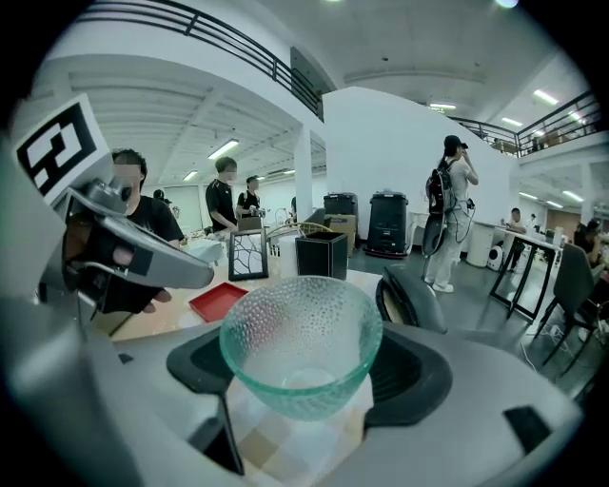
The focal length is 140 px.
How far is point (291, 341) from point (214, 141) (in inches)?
147.33

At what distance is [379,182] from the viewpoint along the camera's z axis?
2.371m

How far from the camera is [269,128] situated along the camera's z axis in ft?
7.796

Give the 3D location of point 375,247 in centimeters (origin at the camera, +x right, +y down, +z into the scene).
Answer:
(116.9, -1.3, 224.9)

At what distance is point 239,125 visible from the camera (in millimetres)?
2022

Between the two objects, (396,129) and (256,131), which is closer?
(396,129)

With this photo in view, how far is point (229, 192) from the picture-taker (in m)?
1.479

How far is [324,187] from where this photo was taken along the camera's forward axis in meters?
4.198

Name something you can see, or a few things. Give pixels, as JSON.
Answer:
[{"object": "pebbled glass cup", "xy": [301, 333]}]

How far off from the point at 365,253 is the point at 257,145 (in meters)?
3.500

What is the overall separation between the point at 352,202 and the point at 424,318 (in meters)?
2.375

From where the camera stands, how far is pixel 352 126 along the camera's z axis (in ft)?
7.544

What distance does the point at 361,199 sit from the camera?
8.484 feet

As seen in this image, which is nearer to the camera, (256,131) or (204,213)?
(256,131)

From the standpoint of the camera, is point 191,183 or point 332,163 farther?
point 191,183

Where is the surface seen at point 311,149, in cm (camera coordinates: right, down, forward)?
(16.8, -250.1, 321.9)

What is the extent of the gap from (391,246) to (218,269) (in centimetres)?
236.1

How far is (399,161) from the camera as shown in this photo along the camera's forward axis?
83.40 inches
